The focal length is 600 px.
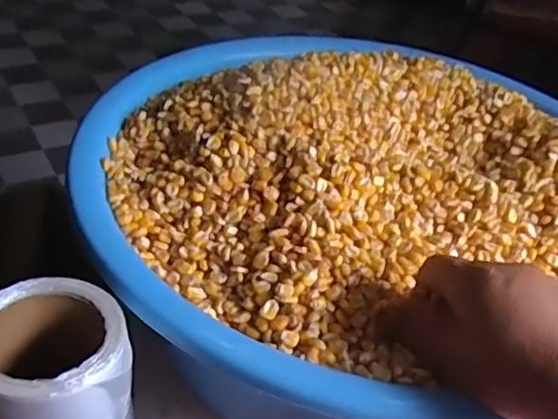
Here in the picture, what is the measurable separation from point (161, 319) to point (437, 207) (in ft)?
0.69

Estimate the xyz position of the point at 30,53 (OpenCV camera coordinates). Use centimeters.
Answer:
(-86.3, -53.7, 209.5)

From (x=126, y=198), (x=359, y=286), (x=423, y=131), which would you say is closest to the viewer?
(x=359, y=286)

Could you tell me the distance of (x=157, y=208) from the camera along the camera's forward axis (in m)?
0.40

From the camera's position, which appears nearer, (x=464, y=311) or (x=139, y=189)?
(x=464, y=311)

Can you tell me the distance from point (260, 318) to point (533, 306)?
0.14 meters

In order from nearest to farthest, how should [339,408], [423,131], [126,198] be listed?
[339,408]
[126,198]
[423,131]

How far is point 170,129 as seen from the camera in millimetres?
467

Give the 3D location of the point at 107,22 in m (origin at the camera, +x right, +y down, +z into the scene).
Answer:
(-0.694, -0.745, 2.465)

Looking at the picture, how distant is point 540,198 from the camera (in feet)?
1.44

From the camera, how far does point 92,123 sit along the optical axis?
46.2 centimetres

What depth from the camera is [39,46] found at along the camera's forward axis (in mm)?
2158

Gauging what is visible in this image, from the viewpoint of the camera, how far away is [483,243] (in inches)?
16.16

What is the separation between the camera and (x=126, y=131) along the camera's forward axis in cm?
47.4

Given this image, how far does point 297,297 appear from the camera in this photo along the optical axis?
34.9 centimetres

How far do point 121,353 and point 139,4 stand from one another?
8.496 ft

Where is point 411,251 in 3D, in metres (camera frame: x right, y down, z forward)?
(0.084, 0.028, 0.389)

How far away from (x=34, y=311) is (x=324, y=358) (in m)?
0.16

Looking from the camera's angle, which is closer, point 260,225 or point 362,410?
point 362,410

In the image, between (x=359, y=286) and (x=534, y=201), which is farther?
(x=534, y=201)

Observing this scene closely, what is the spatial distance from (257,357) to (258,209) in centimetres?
12.1

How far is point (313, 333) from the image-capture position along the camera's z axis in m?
0.34

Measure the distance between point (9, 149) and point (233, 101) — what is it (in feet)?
4.71
